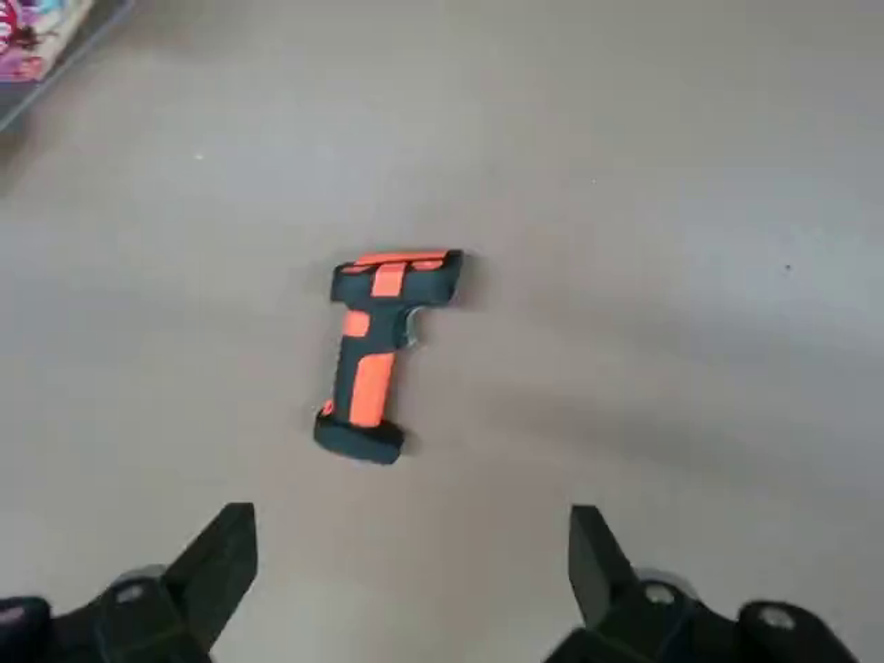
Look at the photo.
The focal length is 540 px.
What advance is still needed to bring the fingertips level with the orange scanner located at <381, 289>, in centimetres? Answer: 26.8 centimetres
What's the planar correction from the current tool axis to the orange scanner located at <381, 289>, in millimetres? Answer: left: 45 millimetres, up: 56 millimetres
